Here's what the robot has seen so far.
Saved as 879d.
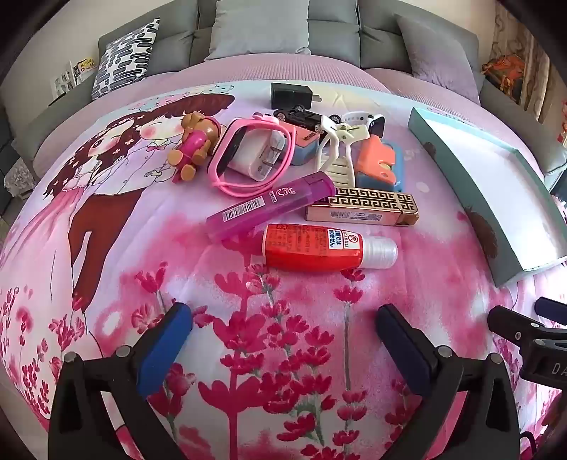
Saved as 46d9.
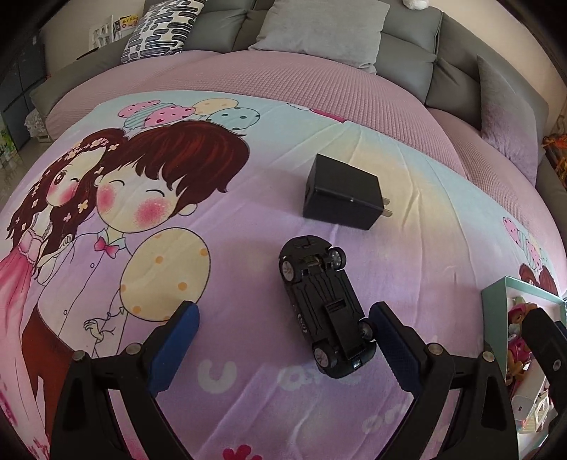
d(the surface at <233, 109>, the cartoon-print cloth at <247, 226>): 174 millimetres
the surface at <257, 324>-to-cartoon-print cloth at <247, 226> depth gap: 27 millimetres
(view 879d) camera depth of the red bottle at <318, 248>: 108 millimetres
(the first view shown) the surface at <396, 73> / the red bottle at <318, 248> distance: 901 millimetres
